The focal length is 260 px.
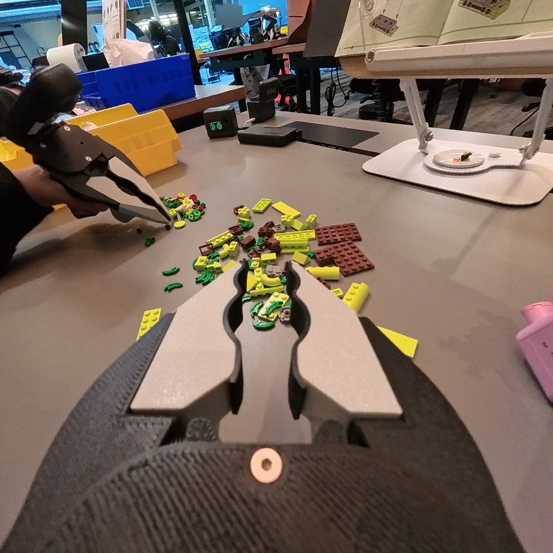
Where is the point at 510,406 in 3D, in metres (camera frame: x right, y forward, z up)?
(0.139, 0.157, -0.079)

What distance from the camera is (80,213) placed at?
0.357 m

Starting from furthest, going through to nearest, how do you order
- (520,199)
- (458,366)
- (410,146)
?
(410,146), (520,199), (458,366)

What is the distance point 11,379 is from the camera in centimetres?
20.9

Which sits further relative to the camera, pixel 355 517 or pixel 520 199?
pixel 520 199

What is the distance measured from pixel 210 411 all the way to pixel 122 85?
3.053 feet

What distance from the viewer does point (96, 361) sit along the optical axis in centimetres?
21.3

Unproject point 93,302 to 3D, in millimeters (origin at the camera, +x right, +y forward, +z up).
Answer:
(-197, 270, -29)

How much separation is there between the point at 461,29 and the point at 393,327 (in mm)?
299

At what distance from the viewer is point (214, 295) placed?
10.2 centimetres

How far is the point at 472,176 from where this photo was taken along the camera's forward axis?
362 millimetres

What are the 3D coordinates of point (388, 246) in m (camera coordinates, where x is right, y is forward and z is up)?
(0.119, 0.282, 0.030)

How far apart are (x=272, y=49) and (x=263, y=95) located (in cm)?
180.5

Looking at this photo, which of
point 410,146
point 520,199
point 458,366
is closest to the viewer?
point 458,366

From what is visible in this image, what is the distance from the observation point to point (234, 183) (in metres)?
0.455

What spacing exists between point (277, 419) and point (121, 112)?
0.756 m

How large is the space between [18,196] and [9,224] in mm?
37

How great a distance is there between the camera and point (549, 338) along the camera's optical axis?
151 millimetres

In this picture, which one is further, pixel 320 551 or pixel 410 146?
pixel 410 146

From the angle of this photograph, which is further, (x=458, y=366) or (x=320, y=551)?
(x=458, y=366)

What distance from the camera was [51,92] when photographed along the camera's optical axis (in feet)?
0.786

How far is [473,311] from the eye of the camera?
0.210m

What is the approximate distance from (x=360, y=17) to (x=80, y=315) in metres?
0.463
